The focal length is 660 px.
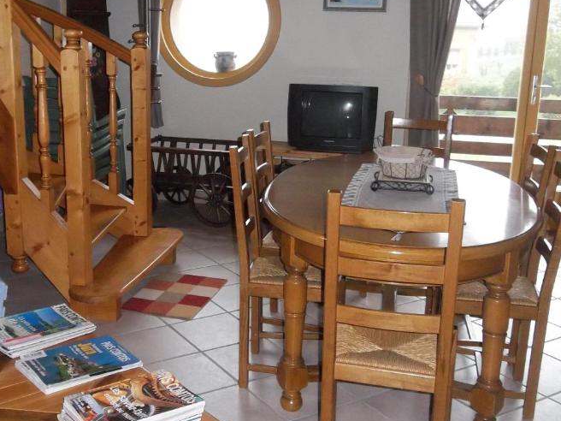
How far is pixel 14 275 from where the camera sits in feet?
11.9

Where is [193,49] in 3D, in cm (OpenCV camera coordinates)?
(-75, -139, 563)

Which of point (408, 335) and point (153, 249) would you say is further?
point (153, 249)

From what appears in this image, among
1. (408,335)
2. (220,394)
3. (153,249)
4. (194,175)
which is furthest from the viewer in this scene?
(194,175)

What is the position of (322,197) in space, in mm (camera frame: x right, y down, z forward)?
(156, -50, 2480)

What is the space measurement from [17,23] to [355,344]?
75.5 inches

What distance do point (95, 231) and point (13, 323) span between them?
138cm

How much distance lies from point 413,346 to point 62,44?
233 centimetres

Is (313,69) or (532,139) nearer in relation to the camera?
(532,139)

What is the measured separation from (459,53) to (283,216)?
3.19 metres

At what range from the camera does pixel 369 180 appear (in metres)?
2.68

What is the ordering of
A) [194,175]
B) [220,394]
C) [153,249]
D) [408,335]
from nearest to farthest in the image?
1. [408,335]
2. [220,394]
3. [153,249]
4. [194,175]

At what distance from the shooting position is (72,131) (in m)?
2.73

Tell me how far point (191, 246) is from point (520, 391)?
2217mm

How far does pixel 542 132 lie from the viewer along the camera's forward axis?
16.0 ft

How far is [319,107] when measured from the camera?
4573 mm

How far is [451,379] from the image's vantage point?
6.34 feet

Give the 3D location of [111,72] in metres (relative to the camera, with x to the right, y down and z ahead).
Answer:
(-0.84, -0.69, 3.23)

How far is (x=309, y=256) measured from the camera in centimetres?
216

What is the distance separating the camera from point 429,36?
4663 mm

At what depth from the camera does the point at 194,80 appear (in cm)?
517

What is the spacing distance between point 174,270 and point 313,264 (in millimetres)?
1786

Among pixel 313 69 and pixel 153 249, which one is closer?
pixel 153 249
